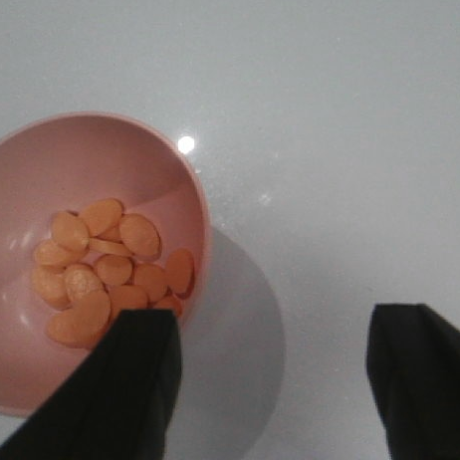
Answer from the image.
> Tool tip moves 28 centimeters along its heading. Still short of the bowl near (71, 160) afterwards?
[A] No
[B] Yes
[A] No
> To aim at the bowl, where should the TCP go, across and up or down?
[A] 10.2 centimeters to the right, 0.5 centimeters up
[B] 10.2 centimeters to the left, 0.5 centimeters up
[B] 10.2 centimeters to the left, 0.5 centimeters up
